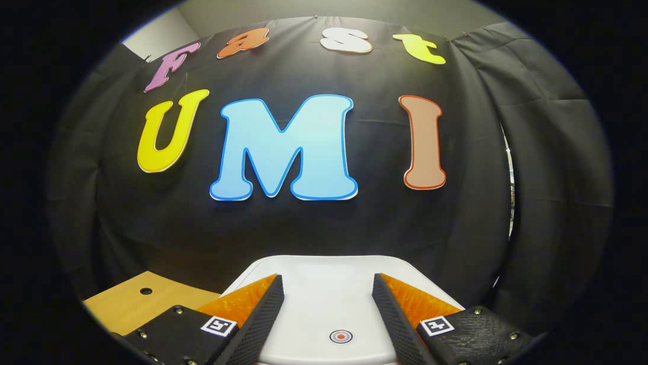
Question: Please tell me the depth of the spot at pixel 258,173 as seen from the camera.
Answer: 41 centimeters

Question: distance camera the spot at pixel 324,93
Answer: 45 centimeters

Question: How far away from the viewer does the spot at pixel 254,171 sit?
Answer: 41 centimeters

Question: I'm wondering how far the spot at pixel 422,175 is from the spot at pixel 382,325.
Answer: 45 centimeters

Question: camera to the spot at pixel 382,325 distance pls
Answer: 9 centimeters

